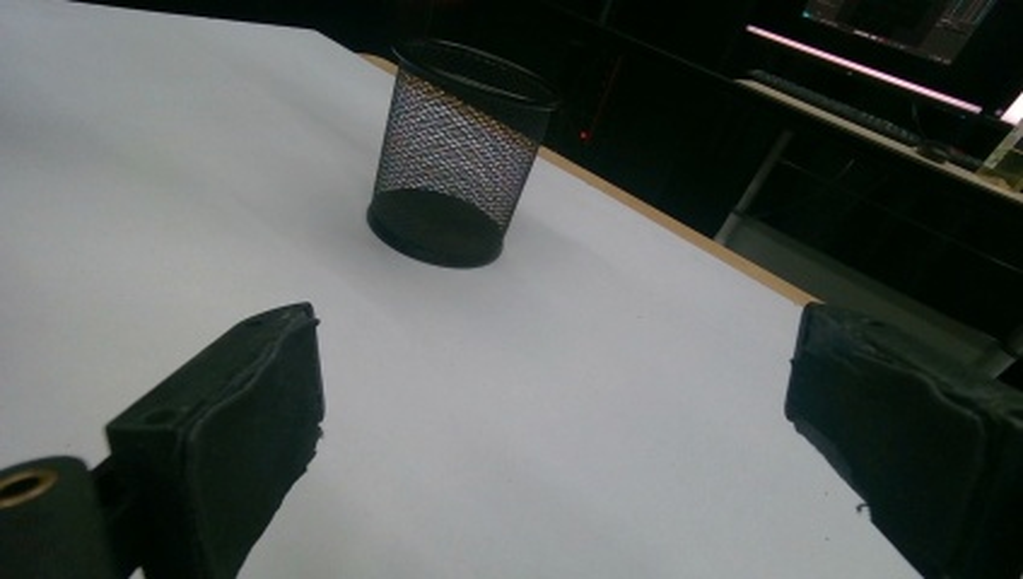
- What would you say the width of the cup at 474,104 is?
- From the image, the width of the cup at 474,104 is estimated at 75 mm.
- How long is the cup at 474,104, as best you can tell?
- Physically, the cup at 474,104 is about 126 mm in length.
